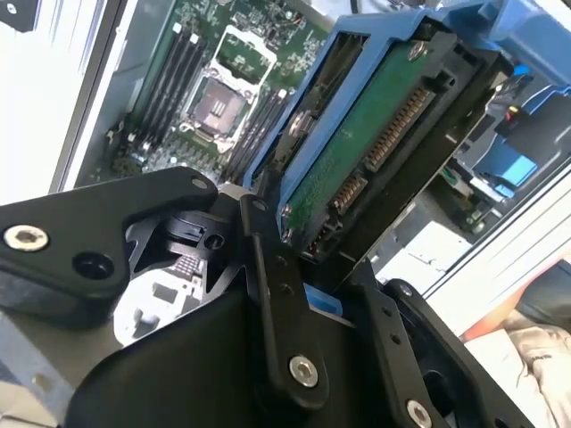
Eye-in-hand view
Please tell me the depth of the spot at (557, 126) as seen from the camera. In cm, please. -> From the viewpoint of this photo, the spot at (557, 126) is 36.9 cm away.
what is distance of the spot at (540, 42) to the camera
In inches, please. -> The spot at (540, 42) is at a depth of 2.9 in.
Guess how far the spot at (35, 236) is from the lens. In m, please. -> The spot at (35, 236) is at a depth of 0.066 m.
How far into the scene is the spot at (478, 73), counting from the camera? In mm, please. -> Seen from the camera, the spot at (478, 73) lies at a depth of 87 mm.
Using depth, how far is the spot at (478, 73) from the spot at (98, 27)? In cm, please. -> The spot at (478, 73) and the spot at (98, 27) sit about 29.9 cm from each other.
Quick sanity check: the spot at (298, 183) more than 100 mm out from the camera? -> Yes
